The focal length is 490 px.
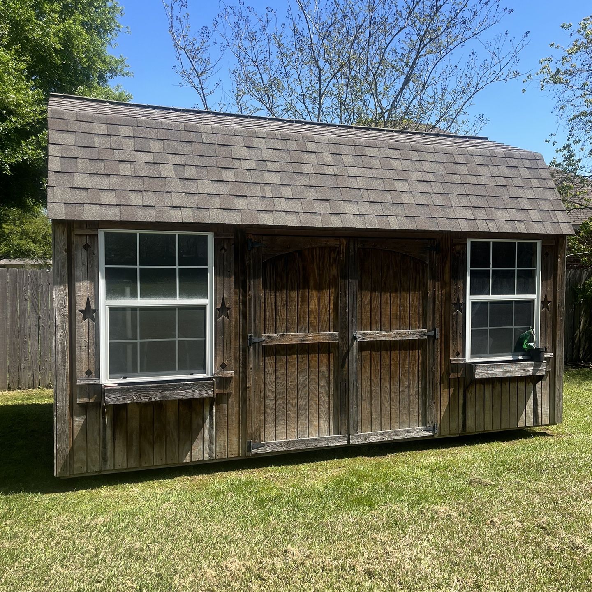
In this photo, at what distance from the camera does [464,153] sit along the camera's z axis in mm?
5672

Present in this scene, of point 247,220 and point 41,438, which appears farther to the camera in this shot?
point 41,438

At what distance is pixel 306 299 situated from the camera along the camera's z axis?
4859 mm

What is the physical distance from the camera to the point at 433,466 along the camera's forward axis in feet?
15.6

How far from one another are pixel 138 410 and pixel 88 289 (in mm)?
1144

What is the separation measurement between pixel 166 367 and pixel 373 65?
539 inches

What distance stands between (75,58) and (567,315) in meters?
15.2

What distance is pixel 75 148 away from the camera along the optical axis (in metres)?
4.27

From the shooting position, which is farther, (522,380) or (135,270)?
(522,380)

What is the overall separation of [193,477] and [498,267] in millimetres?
3840

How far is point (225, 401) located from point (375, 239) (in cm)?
217

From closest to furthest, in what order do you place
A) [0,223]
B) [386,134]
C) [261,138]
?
[261,138] → [386,134] → [0,223]

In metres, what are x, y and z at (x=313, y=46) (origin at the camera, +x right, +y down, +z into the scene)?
(0.55, -7.71, 15.27)

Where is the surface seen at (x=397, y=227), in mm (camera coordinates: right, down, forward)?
(999, -668, 4859)

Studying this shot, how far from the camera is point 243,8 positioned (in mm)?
15555

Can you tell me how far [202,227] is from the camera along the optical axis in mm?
4434

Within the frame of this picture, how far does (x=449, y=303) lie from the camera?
5293 mm

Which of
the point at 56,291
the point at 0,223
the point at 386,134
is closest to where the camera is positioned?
the point at 56,291

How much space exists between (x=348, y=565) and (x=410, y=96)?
15204mm

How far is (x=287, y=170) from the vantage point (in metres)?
4.86

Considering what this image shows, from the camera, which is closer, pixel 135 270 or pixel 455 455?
pixel 135 270

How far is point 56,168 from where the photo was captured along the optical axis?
4094 mm

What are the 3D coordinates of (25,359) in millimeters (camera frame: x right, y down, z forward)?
(-4286, 1001, 7844)
